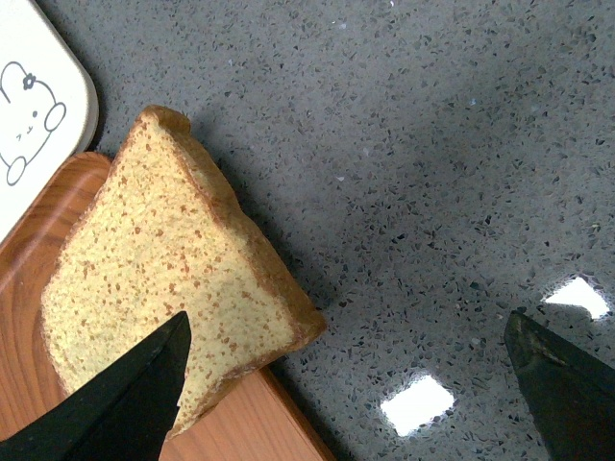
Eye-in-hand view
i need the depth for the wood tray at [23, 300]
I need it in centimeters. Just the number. 23.3
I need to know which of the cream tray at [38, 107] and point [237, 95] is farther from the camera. cream tray at [38, 107]
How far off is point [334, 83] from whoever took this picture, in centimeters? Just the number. 16.7
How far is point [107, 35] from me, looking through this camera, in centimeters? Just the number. 22.3
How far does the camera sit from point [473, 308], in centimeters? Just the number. 14.2
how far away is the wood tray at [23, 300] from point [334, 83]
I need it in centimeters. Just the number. 22.5
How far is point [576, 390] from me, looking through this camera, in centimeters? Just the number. 7.7
